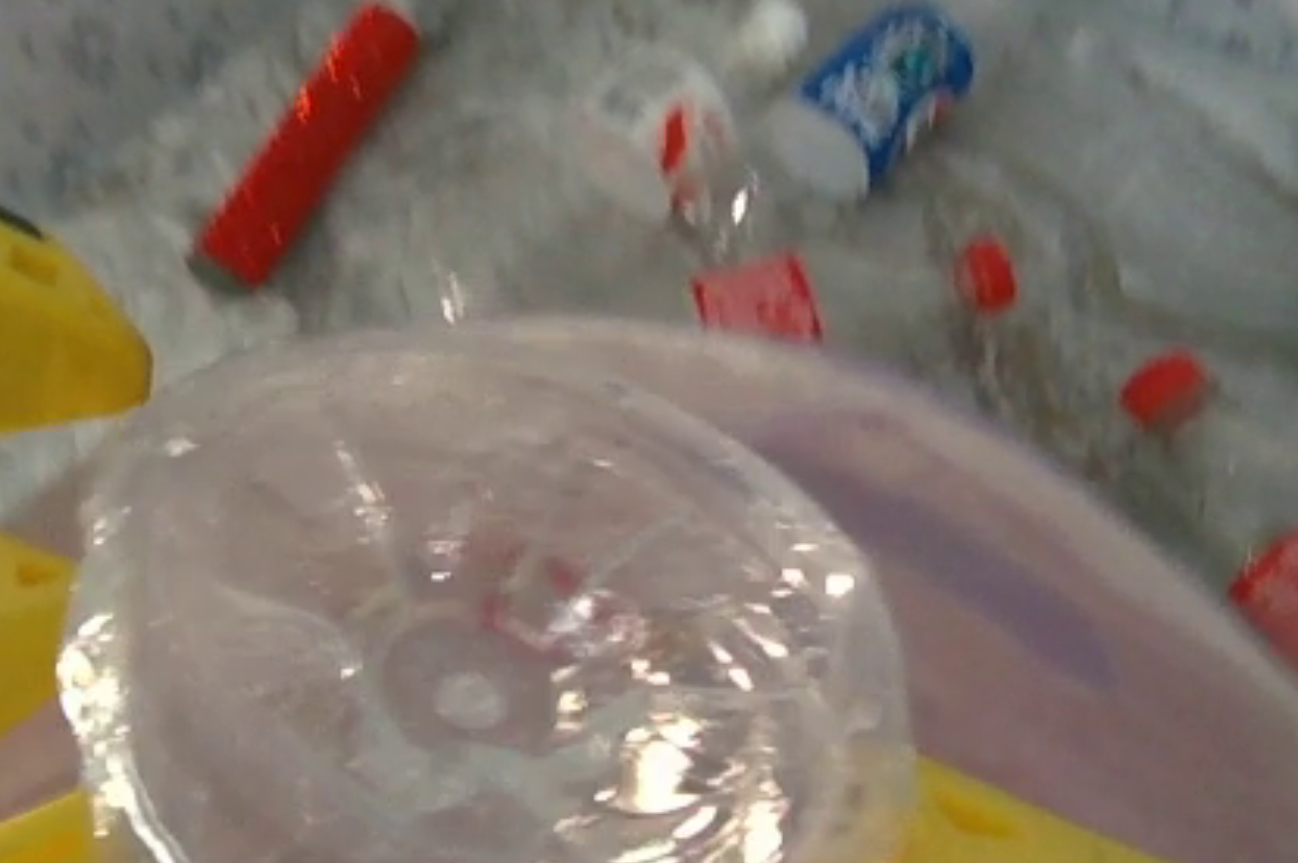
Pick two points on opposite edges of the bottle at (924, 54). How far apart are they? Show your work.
Physical size ≈ 5.2 cm
Edges: (885, 11), (961, 94)
Size in pixels = sqrt((961 - 885)^2 + (94 - 11)^2) = 113 px
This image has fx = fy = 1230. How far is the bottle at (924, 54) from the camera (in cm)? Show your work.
Distance from the camera = focal length * physical size / size in pixels = 1230 * 5.2 / 113 = 56.6 cm
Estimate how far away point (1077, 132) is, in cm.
57.1
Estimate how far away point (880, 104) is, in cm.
54.2
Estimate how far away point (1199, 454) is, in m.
0.475
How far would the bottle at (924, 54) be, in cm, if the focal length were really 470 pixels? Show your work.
Distance from the camera = focal length * physical size / size in pixels = 470 * 5.2 / 113 = 21.6 cm
